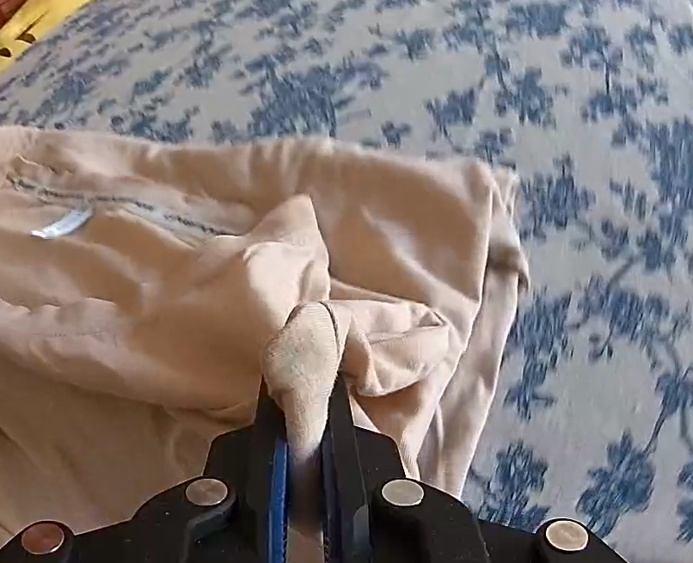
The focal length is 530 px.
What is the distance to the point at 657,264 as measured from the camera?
20.8 cm

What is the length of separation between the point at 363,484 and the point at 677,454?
0.136 meters

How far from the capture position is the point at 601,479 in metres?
0.155

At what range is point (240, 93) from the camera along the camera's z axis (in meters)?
0.337

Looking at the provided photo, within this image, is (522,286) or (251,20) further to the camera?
(251,20)

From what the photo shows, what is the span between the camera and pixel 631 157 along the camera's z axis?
253 millimetres

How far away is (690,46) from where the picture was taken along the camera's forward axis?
0.311 m

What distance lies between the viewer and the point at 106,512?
176 millimetres

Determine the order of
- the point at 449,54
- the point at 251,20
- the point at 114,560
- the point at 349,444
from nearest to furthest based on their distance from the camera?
the point at 114,560 → the point at 349,444 → the point at 449,54 → the point at 251,20

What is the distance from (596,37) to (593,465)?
0.311 meters

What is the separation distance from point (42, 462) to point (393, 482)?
0.601 ft

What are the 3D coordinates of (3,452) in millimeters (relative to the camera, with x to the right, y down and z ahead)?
(-156, 82, 201)

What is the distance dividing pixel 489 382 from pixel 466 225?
0.056m

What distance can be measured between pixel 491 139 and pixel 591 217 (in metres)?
0.073

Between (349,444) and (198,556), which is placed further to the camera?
(349,444)

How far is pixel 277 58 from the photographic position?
36.4 centimetres

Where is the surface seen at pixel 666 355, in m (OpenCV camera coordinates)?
(0.125, 0.030, 0.179)

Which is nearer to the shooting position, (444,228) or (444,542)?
(444,542)

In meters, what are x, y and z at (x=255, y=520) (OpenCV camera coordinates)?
(-0.013, 0.037, 0.075)

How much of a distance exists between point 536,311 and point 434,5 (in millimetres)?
298

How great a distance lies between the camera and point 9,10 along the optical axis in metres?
0.789

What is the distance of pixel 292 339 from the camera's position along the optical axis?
0.108m

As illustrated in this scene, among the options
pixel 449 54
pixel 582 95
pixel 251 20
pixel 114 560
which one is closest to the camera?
pixel 114 560
